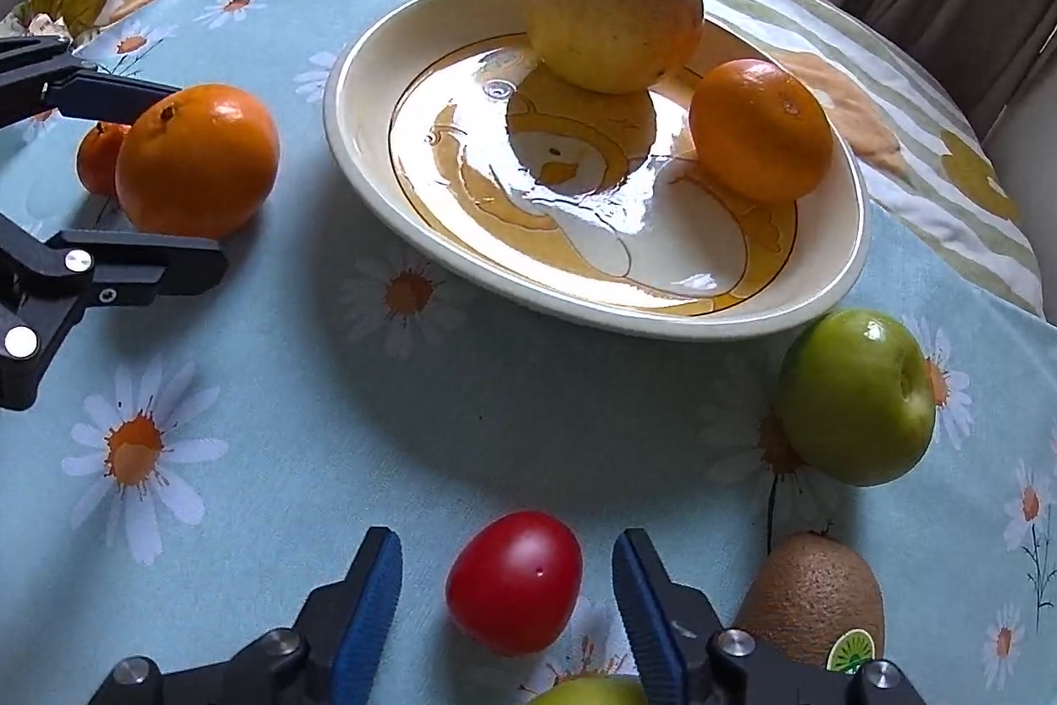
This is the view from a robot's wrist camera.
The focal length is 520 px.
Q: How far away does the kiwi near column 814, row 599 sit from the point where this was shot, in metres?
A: around 0.104 metres
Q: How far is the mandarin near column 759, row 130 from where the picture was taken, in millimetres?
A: around 140 millimetres
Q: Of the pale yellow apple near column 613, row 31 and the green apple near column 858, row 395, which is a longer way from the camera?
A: the pale yellow apple
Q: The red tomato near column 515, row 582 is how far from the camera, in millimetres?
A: around 109 millimetres
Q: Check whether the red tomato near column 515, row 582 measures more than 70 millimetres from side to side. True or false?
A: false
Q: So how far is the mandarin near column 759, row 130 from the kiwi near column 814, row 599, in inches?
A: around 5.7 inches
